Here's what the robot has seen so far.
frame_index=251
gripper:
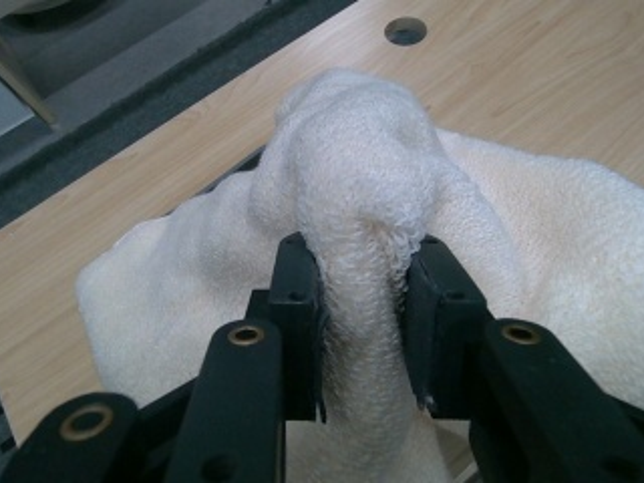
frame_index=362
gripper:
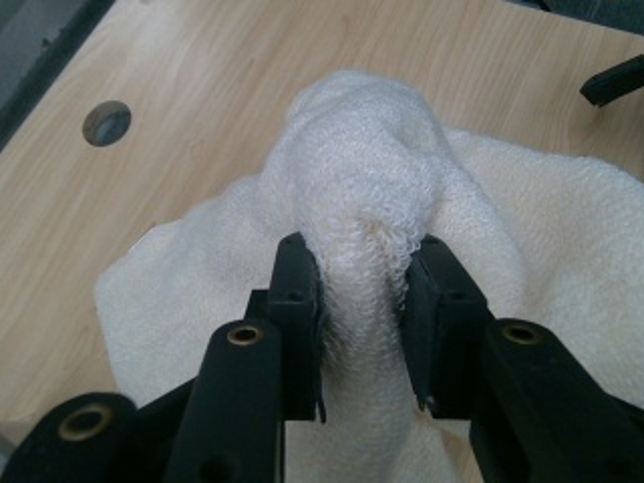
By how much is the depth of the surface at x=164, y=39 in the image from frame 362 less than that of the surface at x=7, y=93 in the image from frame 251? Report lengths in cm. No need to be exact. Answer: 78 centimetres
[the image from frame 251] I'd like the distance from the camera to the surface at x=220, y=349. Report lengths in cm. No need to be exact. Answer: about 7 centimetres
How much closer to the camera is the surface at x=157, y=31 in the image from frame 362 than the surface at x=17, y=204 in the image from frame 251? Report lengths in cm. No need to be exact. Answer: 81 centimetres
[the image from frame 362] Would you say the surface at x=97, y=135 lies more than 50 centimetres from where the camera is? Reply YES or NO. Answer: NO
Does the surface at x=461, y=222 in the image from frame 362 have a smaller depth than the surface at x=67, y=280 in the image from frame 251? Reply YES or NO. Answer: YES
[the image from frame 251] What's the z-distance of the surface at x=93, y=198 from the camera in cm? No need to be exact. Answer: about 45 centimetres
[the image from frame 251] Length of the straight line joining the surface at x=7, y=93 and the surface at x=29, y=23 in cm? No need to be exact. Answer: about 58 centimetres
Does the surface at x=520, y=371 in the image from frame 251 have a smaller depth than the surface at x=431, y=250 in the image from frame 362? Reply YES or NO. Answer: YES
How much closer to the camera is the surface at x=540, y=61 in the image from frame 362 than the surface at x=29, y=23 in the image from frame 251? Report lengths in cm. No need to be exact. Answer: 123 centimetres
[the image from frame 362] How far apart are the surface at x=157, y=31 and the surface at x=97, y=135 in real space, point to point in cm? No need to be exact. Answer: about 12 centimetres
